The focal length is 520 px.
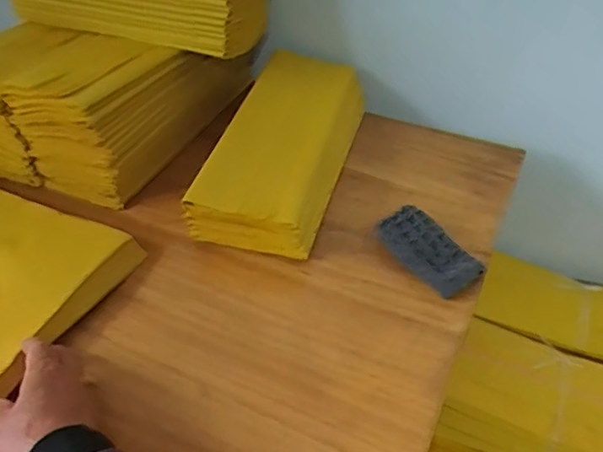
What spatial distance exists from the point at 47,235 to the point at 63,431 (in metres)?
0.251

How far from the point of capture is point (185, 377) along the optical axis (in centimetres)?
44.2

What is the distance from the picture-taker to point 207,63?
0.648 m

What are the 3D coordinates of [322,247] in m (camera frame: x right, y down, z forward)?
(0.022, 0.023, 0.551)

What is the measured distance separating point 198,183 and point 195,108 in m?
0.167

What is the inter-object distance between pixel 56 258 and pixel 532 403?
55.4cm

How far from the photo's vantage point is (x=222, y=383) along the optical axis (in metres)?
0.435

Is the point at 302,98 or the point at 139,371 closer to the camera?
the point at 139,371

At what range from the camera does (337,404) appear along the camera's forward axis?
1.386ft

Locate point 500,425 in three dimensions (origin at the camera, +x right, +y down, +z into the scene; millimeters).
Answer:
(241, 241, 628)

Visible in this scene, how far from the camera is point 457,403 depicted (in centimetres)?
63.5

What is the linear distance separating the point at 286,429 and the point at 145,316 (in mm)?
175

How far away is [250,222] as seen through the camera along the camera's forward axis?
0.503 metres

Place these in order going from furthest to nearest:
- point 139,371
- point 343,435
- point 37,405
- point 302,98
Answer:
point 302,98 → point 139,371 → point 343,435 → point 37,405

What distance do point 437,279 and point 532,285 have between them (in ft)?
1.035

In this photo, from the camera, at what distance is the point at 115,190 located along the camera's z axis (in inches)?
22.63

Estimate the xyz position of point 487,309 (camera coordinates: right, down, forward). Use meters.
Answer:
(0.269, 0.120, 0.748)

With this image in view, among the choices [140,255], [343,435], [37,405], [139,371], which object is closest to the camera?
[37,405]

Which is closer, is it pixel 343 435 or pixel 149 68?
pixel 343 435

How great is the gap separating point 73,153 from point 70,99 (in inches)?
2.38

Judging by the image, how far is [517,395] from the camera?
619 millimetres

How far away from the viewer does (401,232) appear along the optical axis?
20.75 inches

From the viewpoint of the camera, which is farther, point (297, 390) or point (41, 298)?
point (41, 298)
